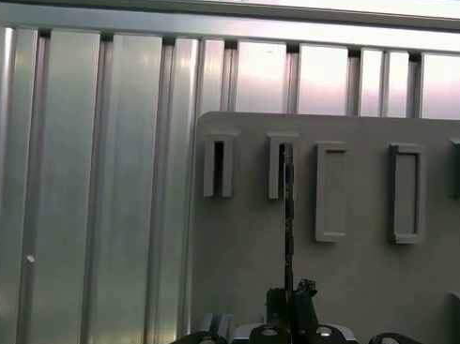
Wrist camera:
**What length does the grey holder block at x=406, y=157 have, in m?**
0.058m

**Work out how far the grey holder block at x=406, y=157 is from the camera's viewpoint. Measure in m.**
0.221m

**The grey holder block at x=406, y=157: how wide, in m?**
0.021m

